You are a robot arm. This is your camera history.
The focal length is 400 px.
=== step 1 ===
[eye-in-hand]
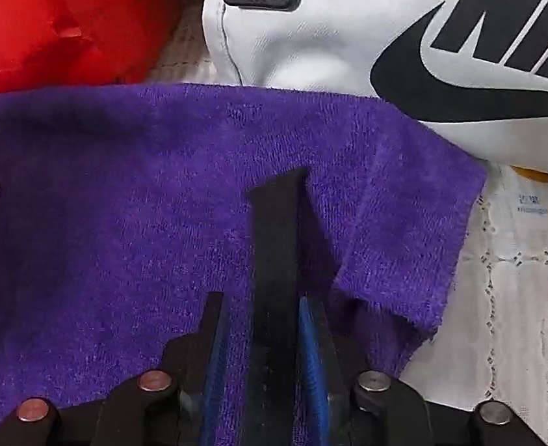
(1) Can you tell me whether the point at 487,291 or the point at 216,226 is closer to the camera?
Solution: The point at 487,291.
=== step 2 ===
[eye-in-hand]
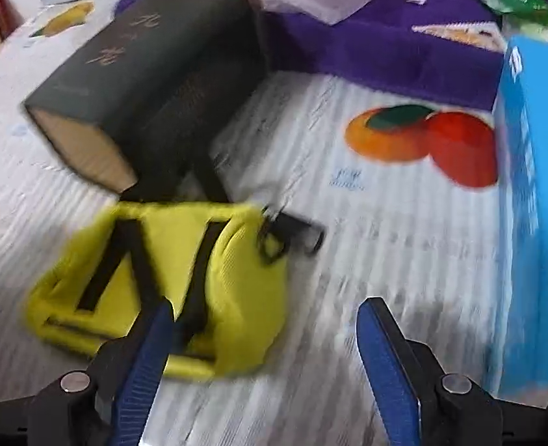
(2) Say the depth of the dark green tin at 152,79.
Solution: The depth is 0.157 meters.
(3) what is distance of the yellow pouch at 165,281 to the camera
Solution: About 0.152 meters.
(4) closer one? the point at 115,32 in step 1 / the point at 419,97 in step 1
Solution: The point at 419,97 in step 1 is closer.
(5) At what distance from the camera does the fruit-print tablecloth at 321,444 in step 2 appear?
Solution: Around 0.124 meters.
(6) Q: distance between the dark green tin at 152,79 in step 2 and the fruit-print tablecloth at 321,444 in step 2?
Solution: Straight line: 0.157 meters.
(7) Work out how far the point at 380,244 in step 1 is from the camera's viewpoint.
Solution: Close to 0.122 meters.
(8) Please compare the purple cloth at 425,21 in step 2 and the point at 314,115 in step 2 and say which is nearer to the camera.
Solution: Pretty sure it's the point at 314,115 in step 2.
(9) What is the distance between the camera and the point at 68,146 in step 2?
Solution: 0.178 meters from the camera.
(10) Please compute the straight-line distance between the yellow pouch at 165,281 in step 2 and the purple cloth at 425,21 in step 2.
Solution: It's about 0.243 meters.
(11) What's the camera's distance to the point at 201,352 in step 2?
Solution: I'd say 0.129 meters.
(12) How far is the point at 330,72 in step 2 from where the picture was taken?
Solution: 0.225 meters or so.
